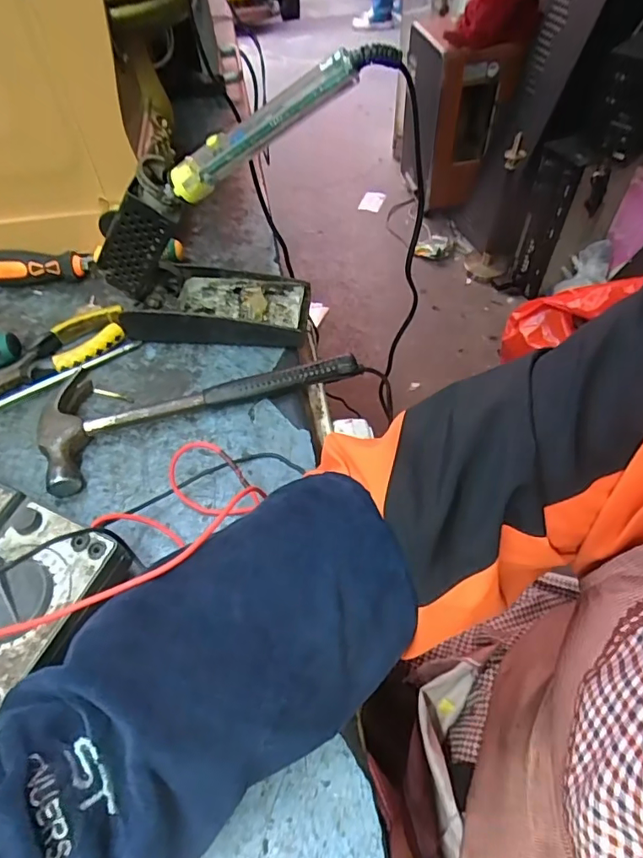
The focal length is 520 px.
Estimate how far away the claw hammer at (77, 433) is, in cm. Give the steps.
Edges: (46, 487), (355, 358)
True span across the view: about 27.4 cm
Apparent span = sqrt((355 - 46)^2 + (487 - 358)^2) = 335 px
Depth = focal length * true span / apparent span = 520 * 27.4 / 335 = 42.5 cm
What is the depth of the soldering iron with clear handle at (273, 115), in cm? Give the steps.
Edges: (172, 192), (387, 45)
True span across the view: about 17.2 cm
Apparent span = sqrt((387 - 172)^2 + (192 - 45)^2) = 260 px
Depth = focal length * true span / apparent span = 520 * 17.2 / 260 = 34.4 cm
